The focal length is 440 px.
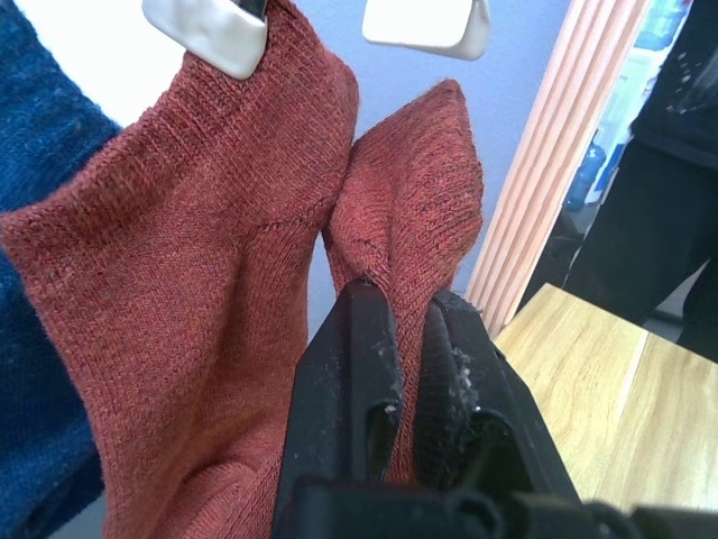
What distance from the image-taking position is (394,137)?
0.10 meters

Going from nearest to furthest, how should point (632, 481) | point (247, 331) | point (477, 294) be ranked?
1. point (247, 331)
2. point (632, 481)
3. point (477, 294)

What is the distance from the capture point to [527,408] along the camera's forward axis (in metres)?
0.07

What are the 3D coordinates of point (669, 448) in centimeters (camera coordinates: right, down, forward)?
(21.3, 12.3, 29.5)

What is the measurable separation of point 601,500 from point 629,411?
0.291ft

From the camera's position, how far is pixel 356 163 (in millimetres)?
104

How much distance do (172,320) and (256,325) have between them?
2.4 centimetres

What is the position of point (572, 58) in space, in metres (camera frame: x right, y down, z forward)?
(0.147, -0.143, 0.296)

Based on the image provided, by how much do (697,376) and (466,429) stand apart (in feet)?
1.31

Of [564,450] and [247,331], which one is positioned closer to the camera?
[247,331]

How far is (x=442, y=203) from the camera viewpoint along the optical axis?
0.08 m

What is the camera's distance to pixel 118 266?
7.4 centimetres

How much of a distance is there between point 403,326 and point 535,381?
11.80 inches

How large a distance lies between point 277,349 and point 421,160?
2.26 inches

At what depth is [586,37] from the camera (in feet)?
0.95

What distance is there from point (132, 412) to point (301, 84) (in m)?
0.07

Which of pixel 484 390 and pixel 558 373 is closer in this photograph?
pixel 484 390

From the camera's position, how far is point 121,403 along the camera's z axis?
0.242 feet

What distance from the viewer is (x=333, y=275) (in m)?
0.10

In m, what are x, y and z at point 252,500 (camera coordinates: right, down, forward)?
(-0.018, 0.039, 0.073)

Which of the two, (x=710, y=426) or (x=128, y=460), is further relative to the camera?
(x=710, y=426)

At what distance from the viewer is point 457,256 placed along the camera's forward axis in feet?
0.27

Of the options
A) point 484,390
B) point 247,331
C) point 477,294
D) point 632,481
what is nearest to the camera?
point 484,390
